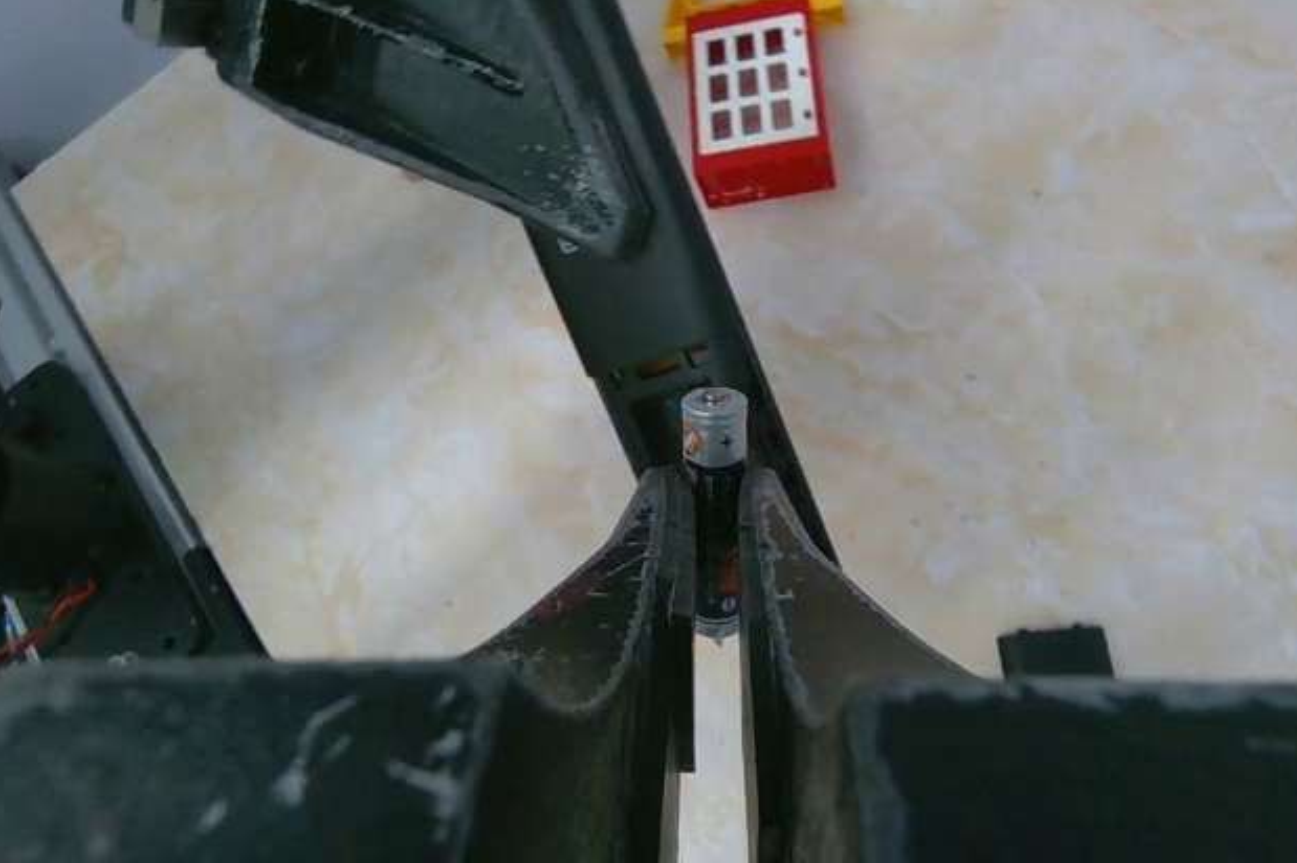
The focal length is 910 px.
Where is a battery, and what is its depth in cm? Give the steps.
Location: (713, 407)
Endpoints: (714, 388), (714, 637)
Span in the image = 637 − 388 = 249 px
Physical span ≈ 3.9 cm
Depth = focal length × physical span / span in the image = 910 × 3.9 / 249 = 14.3 cm
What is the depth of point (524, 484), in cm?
41.1
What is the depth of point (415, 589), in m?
0.403
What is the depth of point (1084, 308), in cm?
39.0
